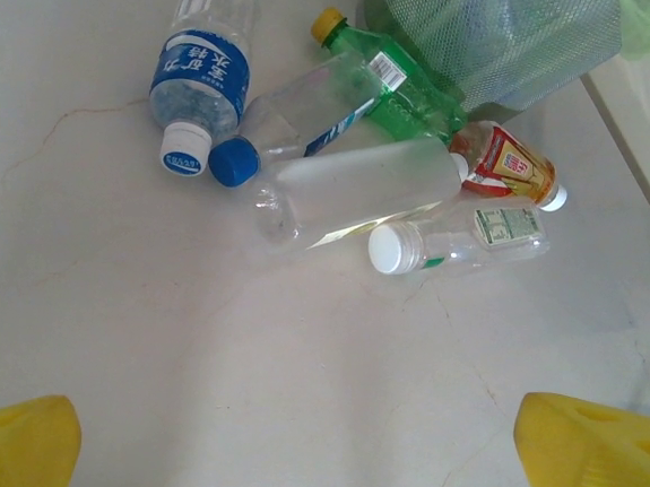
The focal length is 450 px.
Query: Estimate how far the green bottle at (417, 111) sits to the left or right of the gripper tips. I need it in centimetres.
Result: 10.8 cm to the right.
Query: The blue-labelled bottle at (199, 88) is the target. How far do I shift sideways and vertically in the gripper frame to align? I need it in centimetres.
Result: 6.0 cm to the left, 4.4 cm up.
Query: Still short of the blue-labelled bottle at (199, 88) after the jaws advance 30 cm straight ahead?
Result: No.
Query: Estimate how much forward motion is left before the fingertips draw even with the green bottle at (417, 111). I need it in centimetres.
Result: About 33.4 cm.
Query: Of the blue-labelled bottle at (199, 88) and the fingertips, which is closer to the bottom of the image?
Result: The fingertips.
